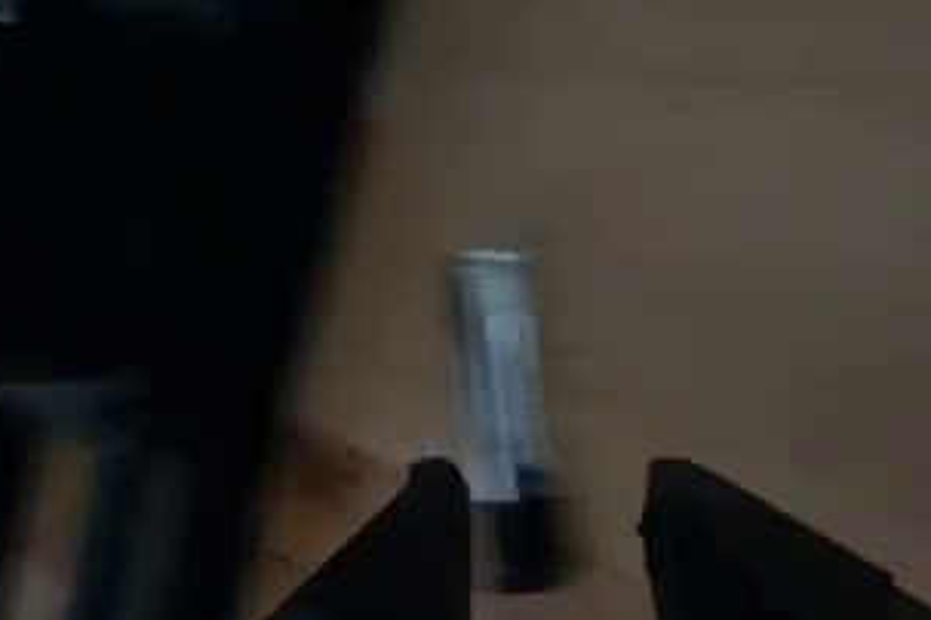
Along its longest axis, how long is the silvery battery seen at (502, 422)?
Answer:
About 1.8 inches
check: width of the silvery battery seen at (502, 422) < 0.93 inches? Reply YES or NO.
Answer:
YES
